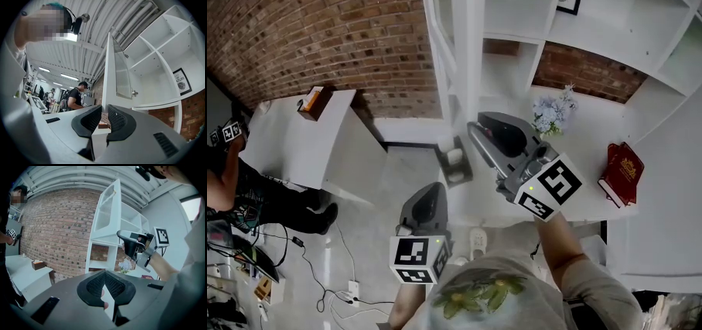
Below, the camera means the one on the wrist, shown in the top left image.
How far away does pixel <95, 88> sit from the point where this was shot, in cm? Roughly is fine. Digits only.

276

